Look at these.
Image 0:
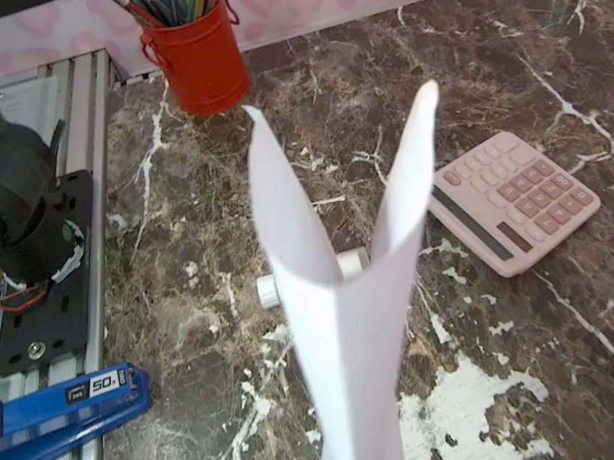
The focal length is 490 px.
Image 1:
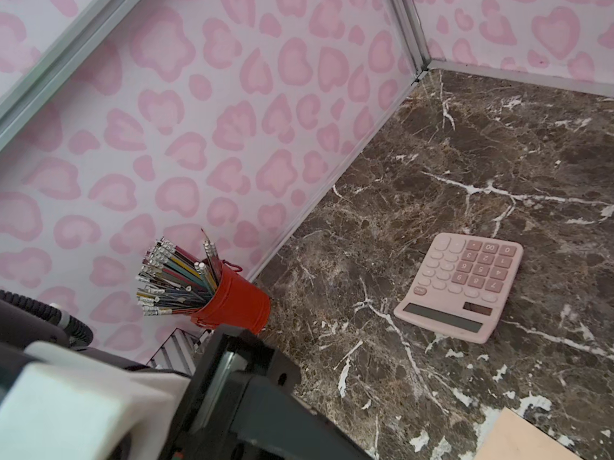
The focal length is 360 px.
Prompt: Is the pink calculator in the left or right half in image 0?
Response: Right

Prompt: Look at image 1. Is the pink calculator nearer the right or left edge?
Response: Right

